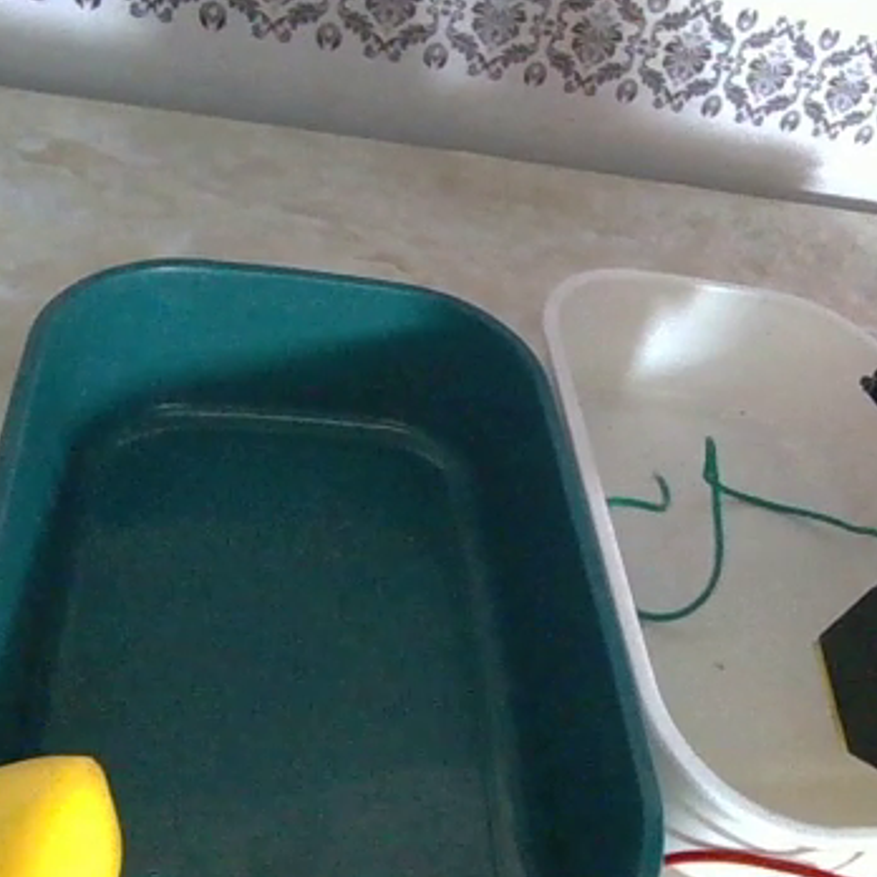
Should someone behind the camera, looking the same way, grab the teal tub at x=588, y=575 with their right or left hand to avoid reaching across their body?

Right

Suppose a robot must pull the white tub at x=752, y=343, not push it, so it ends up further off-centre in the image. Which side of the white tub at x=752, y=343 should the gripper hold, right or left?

Right

